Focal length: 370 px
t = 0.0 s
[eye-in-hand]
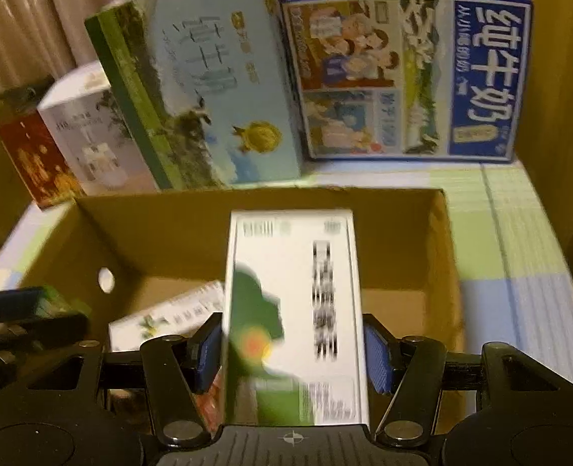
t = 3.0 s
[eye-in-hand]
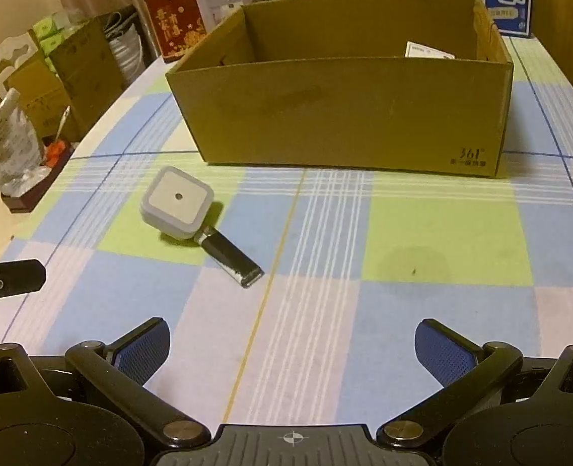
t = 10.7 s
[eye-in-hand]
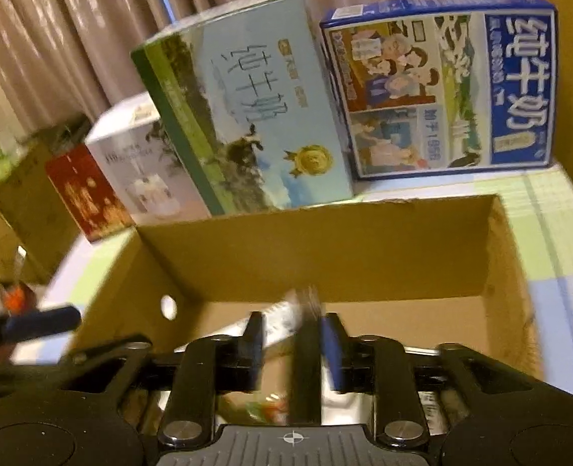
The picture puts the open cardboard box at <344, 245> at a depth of thirty-one centimetres.
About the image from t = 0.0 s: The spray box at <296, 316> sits thirteen centimetres from the camera.
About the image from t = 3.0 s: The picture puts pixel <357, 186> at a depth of thirty-seven centimetres.
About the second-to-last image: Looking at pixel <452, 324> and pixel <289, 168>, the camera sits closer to pixel <452, 324>.
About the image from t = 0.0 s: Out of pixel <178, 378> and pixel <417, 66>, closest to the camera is pixel <178, 378>.
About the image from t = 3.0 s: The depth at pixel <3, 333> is thirty-four centimetres.
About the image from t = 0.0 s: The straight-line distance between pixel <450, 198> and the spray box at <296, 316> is thirty-five centimetres.
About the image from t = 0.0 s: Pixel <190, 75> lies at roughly thirty-eight centimetres from the camera.
